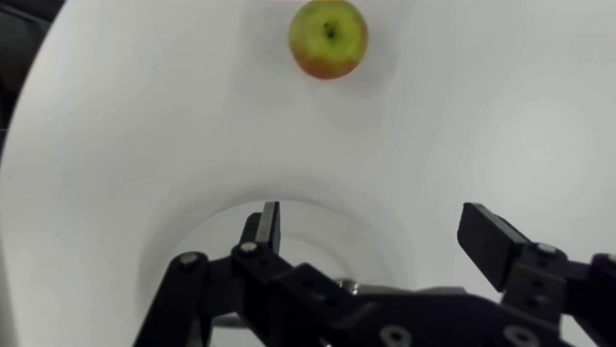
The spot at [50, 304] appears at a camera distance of 0.357m.
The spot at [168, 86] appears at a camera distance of 0.321m.
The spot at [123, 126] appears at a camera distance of 0.326m.
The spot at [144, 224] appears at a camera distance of 0.346m.
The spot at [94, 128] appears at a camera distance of 0.325m.
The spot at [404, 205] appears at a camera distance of 0.358m.
